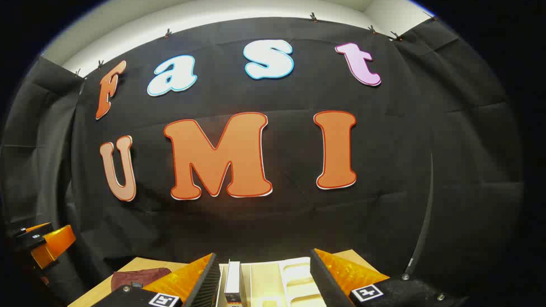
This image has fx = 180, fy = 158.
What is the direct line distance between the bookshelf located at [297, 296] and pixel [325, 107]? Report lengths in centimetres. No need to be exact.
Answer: 62
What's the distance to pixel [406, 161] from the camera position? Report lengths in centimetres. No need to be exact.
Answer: 61
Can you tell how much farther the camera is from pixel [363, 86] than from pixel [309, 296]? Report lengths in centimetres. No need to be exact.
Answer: 31
